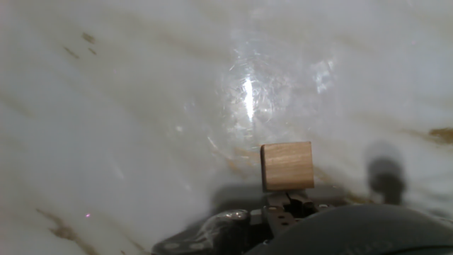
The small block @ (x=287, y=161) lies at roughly 20.4 centimeters from the camera.
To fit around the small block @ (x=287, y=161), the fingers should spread 3.2 centimeters.
